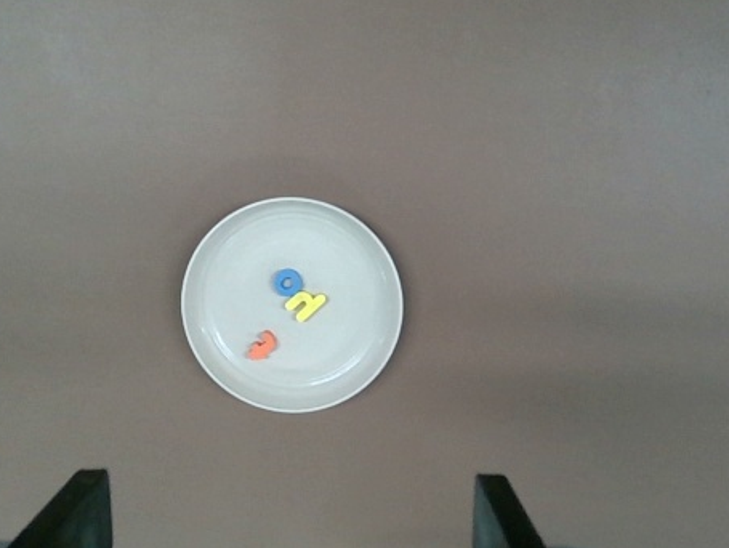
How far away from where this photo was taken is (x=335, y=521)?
62.0 centimetres

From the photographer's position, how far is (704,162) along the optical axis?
55.8 centimetres

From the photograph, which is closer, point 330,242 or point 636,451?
point 330,242

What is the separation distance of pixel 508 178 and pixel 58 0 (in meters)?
0.428

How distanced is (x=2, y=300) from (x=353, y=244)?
1.116 feet

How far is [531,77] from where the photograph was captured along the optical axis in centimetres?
54.2

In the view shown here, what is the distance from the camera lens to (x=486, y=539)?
0.138 meters

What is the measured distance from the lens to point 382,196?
0.561m

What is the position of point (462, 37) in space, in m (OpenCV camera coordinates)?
(0.084, -0.205, 0.535)

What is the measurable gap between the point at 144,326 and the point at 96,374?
0.229ft

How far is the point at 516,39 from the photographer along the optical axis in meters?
0.536

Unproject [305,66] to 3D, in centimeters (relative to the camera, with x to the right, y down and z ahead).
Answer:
(-5.2, -18.2, 53.8)

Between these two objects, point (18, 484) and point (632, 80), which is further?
point (18, 484)

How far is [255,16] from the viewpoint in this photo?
530mm

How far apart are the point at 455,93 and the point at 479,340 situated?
22.6cm

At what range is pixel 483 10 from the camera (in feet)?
1.743

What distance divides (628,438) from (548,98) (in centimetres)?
33.0

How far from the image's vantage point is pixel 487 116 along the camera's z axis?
1.799ft

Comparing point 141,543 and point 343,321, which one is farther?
point 141,543

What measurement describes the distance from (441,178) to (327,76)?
0.135m

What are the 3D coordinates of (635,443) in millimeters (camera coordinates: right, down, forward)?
(259, 162, 606)
